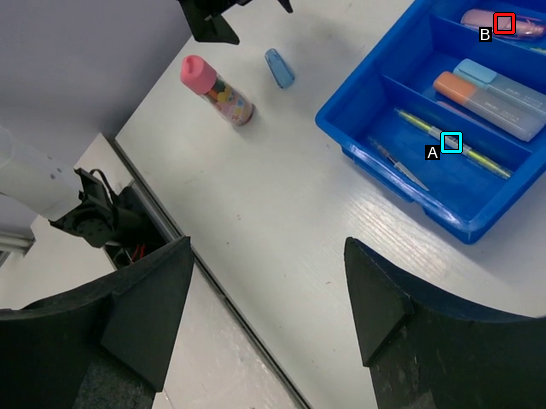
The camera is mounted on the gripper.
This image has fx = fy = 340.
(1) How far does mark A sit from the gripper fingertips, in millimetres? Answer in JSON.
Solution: {"estimate_mm": 292}
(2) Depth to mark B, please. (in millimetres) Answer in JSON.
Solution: {"estimate_mm": 361}
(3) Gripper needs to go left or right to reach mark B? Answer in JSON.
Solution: {"estimate": "right"}
